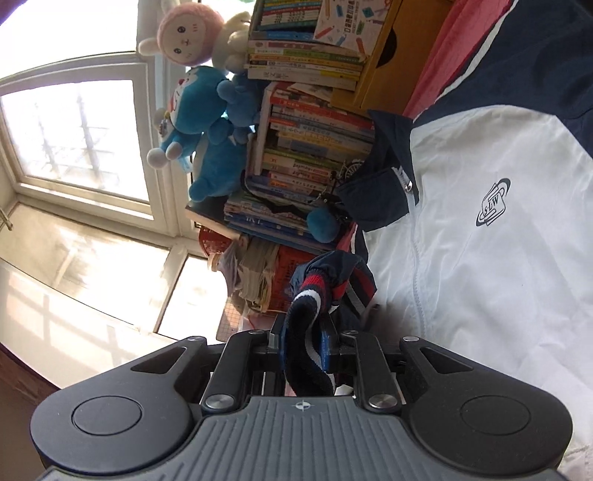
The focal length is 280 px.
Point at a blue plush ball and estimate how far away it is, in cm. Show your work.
Location: (324, 228)
Endpoints: (312, 211), (333, 240)
Size in pixels = √((333 - 312)² + (240 - 211)²) = 36 px
True size ≈ 7.9 cm
Distance = focal length × true size / size in pixels = 280 × 7.9 / 36 = 61.4 cm
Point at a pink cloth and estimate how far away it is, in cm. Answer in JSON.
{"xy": [441, 70], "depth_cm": 28.0}
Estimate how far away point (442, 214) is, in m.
0.227
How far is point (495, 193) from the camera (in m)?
0.154
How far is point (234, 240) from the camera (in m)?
0.712
